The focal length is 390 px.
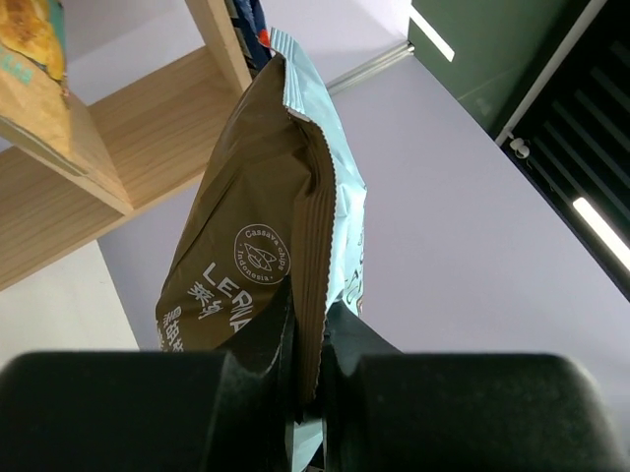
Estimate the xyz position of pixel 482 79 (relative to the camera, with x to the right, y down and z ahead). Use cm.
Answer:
(80.5, -77.8, 184.1)

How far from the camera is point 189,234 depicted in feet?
0.491

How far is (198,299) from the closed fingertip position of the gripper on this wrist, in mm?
46

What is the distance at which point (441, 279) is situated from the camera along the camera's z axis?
852 millimetres

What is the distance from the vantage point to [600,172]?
201.3 centimetres

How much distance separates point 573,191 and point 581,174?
14.6 cm

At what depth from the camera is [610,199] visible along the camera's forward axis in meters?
2.046

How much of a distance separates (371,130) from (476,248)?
0.388 m

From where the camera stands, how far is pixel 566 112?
6.596 ft

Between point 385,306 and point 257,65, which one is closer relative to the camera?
point 257,65

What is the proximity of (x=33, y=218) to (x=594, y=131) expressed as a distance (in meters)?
2.337

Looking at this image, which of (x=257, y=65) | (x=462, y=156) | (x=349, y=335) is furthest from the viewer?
(x=462, y=156)

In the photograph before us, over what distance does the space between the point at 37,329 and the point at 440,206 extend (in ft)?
2.639

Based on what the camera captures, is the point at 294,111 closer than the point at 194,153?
Yes

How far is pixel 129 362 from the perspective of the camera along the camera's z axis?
34 millimetres

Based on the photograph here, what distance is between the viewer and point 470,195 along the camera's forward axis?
905mm

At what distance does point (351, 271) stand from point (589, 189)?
8.363ft

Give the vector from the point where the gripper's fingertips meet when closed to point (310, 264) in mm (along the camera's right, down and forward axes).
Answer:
(0, -13, -44)

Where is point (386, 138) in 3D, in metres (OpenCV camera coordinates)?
(0.176, -0.256, 0.965)

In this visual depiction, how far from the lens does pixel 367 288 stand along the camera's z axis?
0.859 metres

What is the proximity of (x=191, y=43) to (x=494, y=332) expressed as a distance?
838mm

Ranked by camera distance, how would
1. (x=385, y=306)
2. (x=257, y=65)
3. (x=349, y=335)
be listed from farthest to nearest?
1. (x=385, y=306)
2. (x=257, y=65)
3. (x=349, y=335)

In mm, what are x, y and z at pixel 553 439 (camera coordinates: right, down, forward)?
(19, 16, 30)

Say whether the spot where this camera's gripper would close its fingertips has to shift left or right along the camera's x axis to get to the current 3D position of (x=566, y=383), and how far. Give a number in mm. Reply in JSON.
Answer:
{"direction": "right", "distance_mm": 24}

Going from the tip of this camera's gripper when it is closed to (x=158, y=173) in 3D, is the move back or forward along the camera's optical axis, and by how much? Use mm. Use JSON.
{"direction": "forward", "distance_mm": 382}

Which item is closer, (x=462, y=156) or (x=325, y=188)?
(x=325, y=188)

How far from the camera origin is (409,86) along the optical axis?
1005mm
